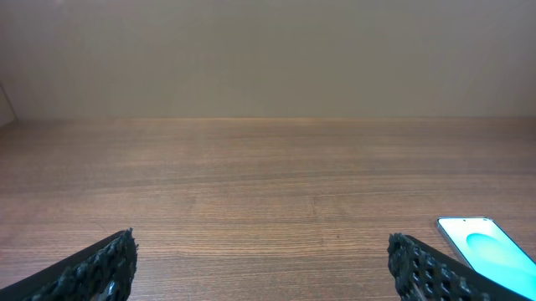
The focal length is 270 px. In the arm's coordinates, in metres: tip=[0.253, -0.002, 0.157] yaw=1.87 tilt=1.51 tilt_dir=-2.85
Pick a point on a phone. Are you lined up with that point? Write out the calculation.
Phone: pixel (484, 247)
Spot straight below the gripper: below the picture
Offset right in the picture ≈ 0.243 m
Offset up in the picture ≈ 0.141 m
Picture right, in the arm's axes = (cos(yaw), sin(yaw)) = (cos(1.87), sin(1.87)) = (-0.295, 0.956)
Picture up, in the arm's axes = (-sin(yaw), cos(yaw)) = (-0.956, -0.295)
Move = offset right × picture right + offset up × picture up = 0.243 × (-0.295, 0.956) + 0.141 × (-0.956, -0.295) = (-0.206, 0.191) m
New position = tip + move = (0.253, -0.002) + (-0.206, 0.191) = (0.047, 0.189) m
Length of the move = √((-0.206)² + 0.191²) = 0.281 m
Lined up (within 0.02 m)? 0.281 ≥ 0.02, so no
